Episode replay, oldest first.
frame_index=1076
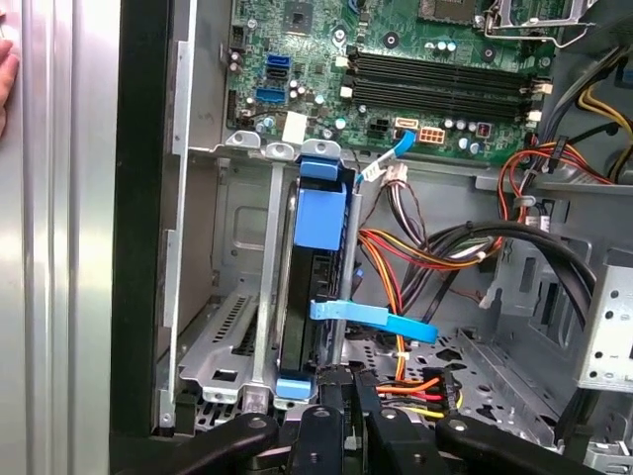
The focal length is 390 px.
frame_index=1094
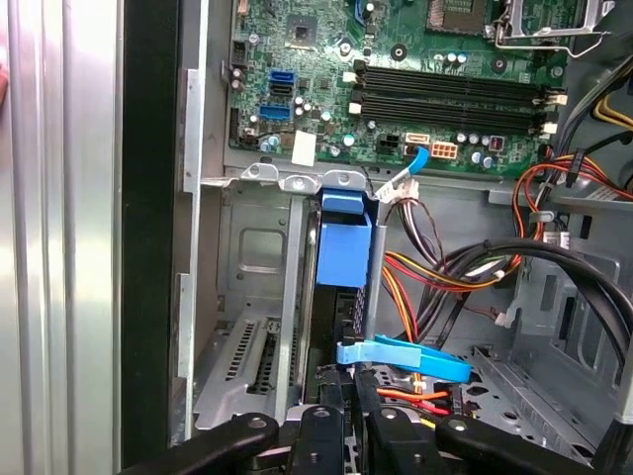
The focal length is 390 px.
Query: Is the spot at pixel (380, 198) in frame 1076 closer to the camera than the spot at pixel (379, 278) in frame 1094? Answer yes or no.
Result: no
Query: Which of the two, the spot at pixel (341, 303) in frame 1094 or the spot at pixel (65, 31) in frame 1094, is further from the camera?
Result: the spot at pixel (65, 31) in frame 1094
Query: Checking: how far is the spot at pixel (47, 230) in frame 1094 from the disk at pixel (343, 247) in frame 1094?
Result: 28.4 centimeters
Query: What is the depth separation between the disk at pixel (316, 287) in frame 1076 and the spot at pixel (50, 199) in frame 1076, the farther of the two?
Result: 15.1 centimeters
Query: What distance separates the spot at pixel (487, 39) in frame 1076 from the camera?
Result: 29.8 centimeters
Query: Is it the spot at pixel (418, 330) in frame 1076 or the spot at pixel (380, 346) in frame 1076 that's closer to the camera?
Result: the spot at pixel (418, 330) in frame 1076
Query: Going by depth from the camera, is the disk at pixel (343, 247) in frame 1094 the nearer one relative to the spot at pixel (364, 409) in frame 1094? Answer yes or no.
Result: no
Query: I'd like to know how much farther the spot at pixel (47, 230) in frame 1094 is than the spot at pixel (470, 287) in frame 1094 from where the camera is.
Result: 6.3 centimeters
